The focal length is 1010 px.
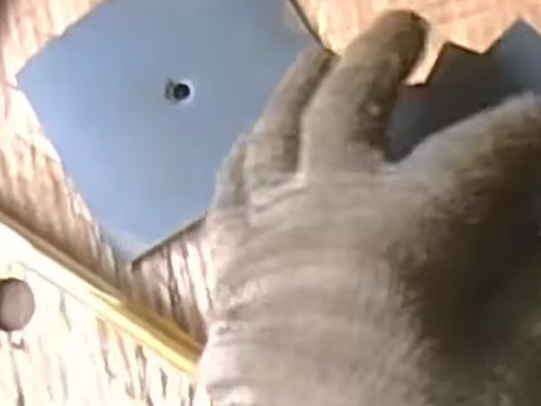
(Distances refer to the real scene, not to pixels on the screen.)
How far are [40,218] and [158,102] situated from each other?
0.08 m

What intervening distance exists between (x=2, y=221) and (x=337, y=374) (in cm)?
24.9

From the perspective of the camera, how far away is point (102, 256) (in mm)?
486

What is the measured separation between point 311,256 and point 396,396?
0.155 feet

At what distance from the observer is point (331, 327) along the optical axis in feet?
0.98

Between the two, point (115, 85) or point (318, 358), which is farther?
point (115, 85)

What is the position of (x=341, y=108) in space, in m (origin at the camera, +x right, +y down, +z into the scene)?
(0.023, -0.031, 0.337)

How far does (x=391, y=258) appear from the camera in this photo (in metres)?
0.30

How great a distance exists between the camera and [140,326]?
1.581 feet

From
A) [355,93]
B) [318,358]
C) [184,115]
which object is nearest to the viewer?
[318,358]

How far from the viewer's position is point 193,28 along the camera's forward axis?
19.00 inches

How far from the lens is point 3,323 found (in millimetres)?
488

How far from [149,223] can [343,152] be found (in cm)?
17.5

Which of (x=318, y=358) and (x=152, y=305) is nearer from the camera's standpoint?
(x=318, y=358)

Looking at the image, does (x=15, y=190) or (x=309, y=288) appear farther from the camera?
(x=15, y=190)

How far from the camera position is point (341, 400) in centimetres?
29.4

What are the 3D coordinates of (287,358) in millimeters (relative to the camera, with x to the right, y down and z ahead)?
(5, 46, 301)

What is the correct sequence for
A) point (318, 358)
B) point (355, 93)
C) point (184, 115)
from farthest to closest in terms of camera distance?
1. point (184, 115)
2. point (355, 93)
3. point (318, 358)

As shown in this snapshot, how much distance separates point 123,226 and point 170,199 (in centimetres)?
2.7

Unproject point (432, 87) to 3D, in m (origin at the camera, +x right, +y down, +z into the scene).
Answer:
(0.060, -0.043, 0.384)

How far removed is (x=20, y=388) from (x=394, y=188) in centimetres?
24.8

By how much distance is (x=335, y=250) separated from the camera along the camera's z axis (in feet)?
0.99

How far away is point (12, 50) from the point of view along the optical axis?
49.6cm
